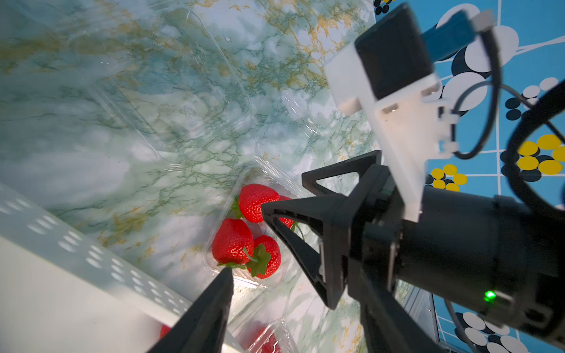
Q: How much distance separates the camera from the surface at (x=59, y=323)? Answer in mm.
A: Estimated at 136 millimeters.
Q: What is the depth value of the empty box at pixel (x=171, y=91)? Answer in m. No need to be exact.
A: 0.18 meters from the camera.
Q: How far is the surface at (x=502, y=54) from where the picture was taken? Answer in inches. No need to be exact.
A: Looks like 16 inches.
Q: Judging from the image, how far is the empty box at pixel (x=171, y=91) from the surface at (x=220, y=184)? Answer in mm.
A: I'd say 95 millimeters.
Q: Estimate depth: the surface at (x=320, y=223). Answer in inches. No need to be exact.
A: Its depth is about 5 inches.
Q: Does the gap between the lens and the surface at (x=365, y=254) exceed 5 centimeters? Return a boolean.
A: True
